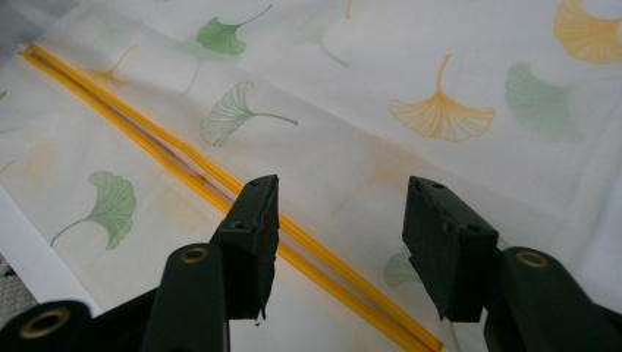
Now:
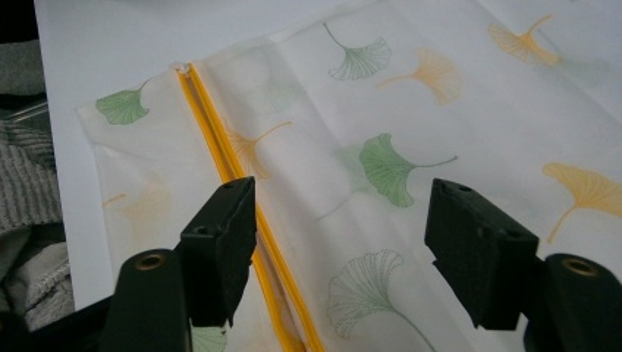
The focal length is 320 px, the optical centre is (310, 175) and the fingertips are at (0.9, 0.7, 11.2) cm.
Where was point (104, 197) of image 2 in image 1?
out of view
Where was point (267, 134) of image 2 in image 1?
[120, 61]
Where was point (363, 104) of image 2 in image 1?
[188, 8]
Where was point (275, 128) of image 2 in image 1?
[124, 55]
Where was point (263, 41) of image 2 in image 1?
[91, 5]
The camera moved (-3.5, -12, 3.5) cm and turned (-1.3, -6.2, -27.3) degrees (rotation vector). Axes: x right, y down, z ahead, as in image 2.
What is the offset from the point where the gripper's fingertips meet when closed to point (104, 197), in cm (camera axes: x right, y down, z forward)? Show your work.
Same point in image 1: out of view, so can't triangulate
Depth by eye: about 21.5 cm
Right of the camera = (x - centre x) * depth / focal length = (104 - 310) * 21.5 / 320 = -13.8 cm
Down from the camera = (y - centre y) * depth / focal length = (197 - 175) * 21.5 / 320 = 1.5 cm
From the fingertips = (right, down, depth) - fingertips = (-13.8, 1.5, 21.5) - (0.9, 0.7, 11.2) = (-14.7, 0.8, 10.3) cm
Between the fingers? no
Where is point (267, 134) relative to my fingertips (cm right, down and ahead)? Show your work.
Same point in image 1: (120, 61)
Lens distortion: small
With the camera's turn undone = (120, 61) rotated by (1.3, 6.2, 27.3) degrees = (232, -6)
Disparity in y = -6 - 134 = -140 px
Pixels from centre = -6 - 175 = -181 px
Depth = (focal length * move down - pixels from centre * move ahead) / disparity = (320 * (-12) - (-181) * 3.5) / (-140) = (-3840 - (-633.5)) / (-140) = -3206.5 / (-140) = 22.9 cm
Right of the camera = (x - centre x) * depth / focal length = (267 - 310) * 22.9 / 320 = -3.1 cm
Down from the camera = (y - centre y) * depth / focal length = (134 - 175) * 22.9 / 320 = -2.9 cm
From the fingertips = (right, down, depth) - fingertips = (-3.1, -2.9, 22.9) - (0.9, 0.7, 11.2) = (-4.0, -3.6, 11.7) cm
Between the fingers? no
